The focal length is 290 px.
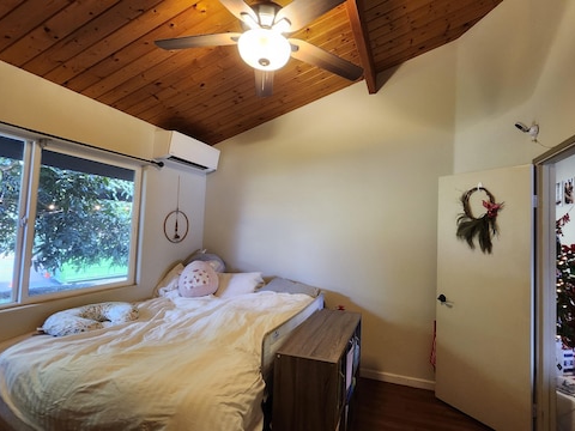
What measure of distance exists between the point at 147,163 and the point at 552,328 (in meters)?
3.62

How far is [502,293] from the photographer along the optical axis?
195 centimetres

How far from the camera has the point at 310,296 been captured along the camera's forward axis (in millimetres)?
2692

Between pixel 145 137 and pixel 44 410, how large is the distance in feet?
7.39

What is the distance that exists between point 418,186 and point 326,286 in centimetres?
139

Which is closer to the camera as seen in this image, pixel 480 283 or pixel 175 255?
pixel 480 283

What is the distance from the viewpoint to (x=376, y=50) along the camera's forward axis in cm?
262

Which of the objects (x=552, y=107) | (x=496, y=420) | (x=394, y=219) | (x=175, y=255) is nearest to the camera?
(x=552, y=107)

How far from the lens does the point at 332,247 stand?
300cm

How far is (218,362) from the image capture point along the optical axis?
5.02 feet

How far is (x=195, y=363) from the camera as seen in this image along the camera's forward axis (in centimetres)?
151

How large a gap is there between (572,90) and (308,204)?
2.24 meters

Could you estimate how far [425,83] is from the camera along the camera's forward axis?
2.73 meters

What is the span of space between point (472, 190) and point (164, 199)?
118 inches

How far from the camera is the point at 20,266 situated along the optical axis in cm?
221

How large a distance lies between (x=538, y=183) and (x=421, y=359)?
1829mm

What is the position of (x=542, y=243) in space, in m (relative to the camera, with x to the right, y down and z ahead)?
(1.75, 0.19, 1.80)

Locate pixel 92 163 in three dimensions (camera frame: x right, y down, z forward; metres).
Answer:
(-1.69, -0.46, 2.68)

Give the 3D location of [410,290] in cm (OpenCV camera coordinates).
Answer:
(121, 73, 267)

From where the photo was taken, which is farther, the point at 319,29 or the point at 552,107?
the point at 319,29

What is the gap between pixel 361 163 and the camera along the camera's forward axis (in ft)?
9.67

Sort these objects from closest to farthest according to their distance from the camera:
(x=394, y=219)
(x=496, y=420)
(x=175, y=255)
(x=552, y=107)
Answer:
(x=552, y=107) < (x=496, y=420) < (x=394, y=219) < (x=175, y=255)

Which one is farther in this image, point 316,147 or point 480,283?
point 316,147
